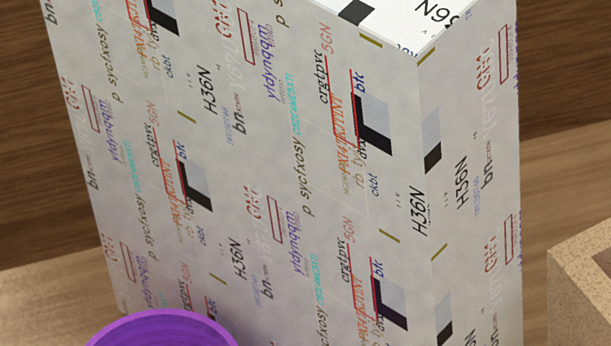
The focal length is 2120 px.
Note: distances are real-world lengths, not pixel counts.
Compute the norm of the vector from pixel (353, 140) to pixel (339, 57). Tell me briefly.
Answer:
approx 4.0 centimeters
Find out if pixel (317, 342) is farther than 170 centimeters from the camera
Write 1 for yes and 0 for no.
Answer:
0
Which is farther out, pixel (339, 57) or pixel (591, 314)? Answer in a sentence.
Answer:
Pixel (591, 314) is the more distant one.
